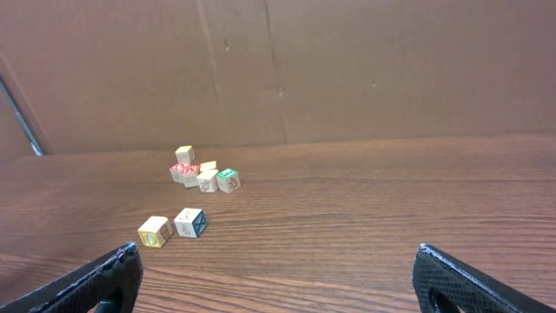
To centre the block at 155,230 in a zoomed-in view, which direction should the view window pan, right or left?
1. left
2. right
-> 1. left
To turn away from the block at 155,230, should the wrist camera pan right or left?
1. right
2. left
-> 1. right
